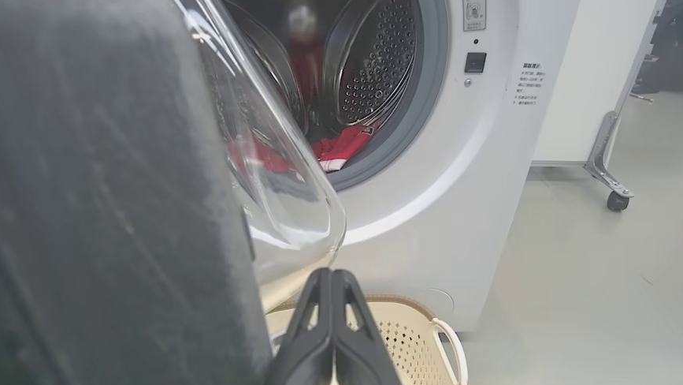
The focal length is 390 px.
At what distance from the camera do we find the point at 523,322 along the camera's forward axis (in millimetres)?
732

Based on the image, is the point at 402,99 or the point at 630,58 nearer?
the point at 402,99

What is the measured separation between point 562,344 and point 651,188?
34.38 inches

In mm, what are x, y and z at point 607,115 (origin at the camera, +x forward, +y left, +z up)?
(1143, -759, 217)

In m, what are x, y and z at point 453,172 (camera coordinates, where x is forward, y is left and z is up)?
(0.502, -0.142, 0.024)

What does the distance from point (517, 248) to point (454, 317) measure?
1.293 ft

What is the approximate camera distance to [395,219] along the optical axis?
52.8 centimetres

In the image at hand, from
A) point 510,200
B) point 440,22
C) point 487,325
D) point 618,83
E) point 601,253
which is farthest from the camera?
point 618,83

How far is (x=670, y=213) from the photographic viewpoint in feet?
3.699

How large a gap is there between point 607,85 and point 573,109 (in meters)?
0.097

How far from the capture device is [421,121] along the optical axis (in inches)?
18.86

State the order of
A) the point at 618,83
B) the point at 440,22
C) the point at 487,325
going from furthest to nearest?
the point at 618,83 → the point at 487,325 → the point at 440,22

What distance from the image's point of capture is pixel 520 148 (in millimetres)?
488

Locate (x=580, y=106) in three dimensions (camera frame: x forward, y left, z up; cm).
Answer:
(112.4, -66.7, 23.6)

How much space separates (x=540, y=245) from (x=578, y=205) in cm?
28.5

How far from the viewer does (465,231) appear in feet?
1.789

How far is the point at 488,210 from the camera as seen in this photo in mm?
530

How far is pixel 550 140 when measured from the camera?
1179 mm

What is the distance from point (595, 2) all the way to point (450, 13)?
2.561ft

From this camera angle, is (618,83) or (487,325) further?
(618,83)

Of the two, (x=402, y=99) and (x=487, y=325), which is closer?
(x=402, y=99)

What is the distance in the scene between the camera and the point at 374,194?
520mm

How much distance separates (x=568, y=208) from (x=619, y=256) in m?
0.221
